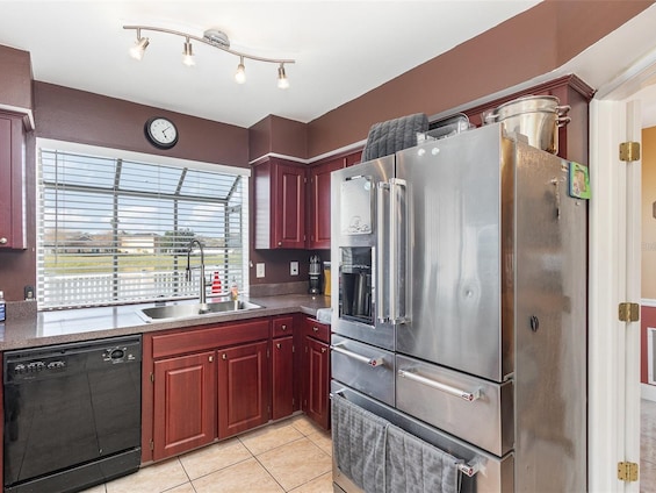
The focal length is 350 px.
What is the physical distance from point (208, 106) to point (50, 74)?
104 centimetres

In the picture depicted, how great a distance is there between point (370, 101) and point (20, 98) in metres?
2.20

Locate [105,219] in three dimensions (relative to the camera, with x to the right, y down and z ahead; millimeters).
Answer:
(-1744, -213, 2639)

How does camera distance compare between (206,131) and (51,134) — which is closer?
(51,134)

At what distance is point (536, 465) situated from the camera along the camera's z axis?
1376 millimetres

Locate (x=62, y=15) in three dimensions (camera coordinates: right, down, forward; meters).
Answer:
(-1.34, -1.16, 1.69)

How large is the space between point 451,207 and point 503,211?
0.20 m

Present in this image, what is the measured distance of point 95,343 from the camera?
6.38 ft

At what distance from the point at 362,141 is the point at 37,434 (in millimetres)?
2697

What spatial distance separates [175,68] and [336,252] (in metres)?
1.61

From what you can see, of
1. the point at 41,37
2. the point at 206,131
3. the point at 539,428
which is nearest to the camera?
the point at 539,428

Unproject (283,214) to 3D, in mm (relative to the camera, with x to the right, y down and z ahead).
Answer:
(-411, -294, 3196)

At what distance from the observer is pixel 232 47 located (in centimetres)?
201

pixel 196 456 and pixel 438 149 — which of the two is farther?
pixel 196 456

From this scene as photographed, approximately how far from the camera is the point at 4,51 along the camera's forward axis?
189 centimetres

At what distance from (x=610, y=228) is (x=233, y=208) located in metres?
2.78

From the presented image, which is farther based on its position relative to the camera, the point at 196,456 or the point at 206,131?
the point at 206,131

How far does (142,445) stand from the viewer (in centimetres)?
211

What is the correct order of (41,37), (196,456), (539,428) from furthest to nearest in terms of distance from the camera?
(196,456) → (41,37) → (539,428)

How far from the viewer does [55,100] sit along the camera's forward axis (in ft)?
7.80

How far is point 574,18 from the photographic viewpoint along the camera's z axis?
1.54 metres

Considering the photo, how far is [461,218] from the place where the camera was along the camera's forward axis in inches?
54.1

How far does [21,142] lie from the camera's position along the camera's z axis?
2.00 metres
